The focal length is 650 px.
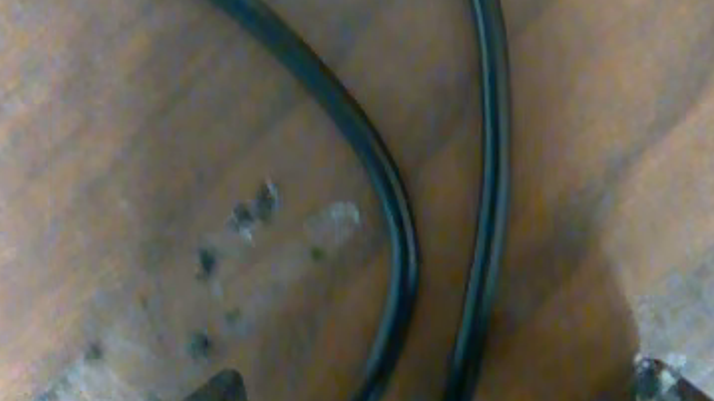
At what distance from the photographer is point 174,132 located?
10.6 cm

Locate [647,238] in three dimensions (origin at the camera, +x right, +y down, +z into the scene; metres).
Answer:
(0.043, 0.006, 0.093)

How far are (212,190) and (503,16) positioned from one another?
52 mm

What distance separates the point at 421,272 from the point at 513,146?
0.078 ft

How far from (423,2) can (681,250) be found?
2.11 inches

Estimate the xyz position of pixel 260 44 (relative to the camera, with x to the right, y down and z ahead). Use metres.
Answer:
(-0.015, -0.024, 0.102)

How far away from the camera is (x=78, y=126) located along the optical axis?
10.9 centimetres

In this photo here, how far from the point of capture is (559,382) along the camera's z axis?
9.6 cm

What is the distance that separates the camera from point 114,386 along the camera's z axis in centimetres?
11.0

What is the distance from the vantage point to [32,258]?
11.1cm

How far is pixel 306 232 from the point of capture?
10.3 cm

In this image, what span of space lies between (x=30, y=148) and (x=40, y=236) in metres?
0.014

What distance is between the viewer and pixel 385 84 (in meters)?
0.099

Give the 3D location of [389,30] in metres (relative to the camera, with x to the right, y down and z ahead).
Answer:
(0.005, -0.026, 0.099)

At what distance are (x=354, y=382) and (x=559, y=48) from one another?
60mm

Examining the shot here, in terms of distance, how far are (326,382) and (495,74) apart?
0.054 meters

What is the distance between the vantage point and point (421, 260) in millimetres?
99

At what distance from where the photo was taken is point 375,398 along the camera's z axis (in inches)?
4.00
